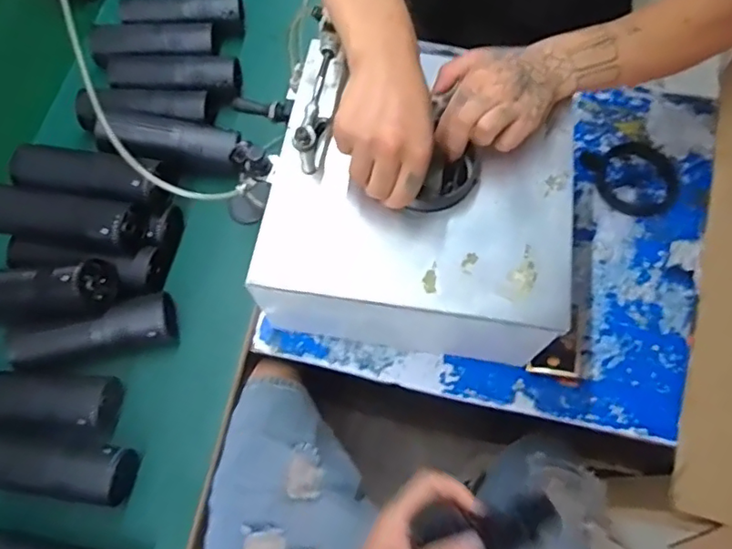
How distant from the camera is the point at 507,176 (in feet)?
1.846

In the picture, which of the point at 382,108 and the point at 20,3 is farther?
the point at 20,3

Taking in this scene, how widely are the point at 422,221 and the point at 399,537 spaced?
27.9 centimetres

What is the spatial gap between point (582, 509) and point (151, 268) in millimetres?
578

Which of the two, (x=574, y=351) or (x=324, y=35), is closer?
(x=324, y=35)

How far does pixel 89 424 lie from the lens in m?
0.581

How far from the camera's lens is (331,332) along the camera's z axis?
0.680m

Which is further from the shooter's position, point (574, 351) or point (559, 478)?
point (559, 478)

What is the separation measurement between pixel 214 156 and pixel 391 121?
318 mm

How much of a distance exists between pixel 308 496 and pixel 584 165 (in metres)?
0.542

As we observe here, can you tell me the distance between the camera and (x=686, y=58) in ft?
1.964

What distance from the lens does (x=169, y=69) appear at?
0.729m

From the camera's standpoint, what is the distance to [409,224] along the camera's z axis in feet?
1.805

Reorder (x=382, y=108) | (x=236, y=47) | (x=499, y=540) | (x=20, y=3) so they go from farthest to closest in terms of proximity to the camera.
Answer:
(x=20, y=3)
(x=236, y=47)
(x=382, y=108)
(x=499, y=540)

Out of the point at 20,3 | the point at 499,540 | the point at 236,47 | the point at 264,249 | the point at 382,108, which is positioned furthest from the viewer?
the point at 20,3

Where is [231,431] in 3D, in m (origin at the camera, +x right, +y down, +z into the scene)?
(-0.146, 0.171, 0.634)

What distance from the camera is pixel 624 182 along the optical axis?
2.422 ft

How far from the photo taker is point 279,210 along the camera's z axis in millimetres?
551

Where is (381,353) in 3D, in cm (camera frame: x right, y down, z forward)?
(1.9, 9.2, 66.3)

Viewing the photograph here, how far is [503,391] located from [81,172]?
529 mm

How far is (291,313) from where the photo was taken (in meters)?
0.675

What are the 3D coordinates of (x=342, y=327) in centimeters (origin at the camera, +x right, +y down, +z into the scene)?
(-2.7, 6.2, 68.0)

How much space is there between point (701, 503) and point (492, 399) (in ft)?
1.162
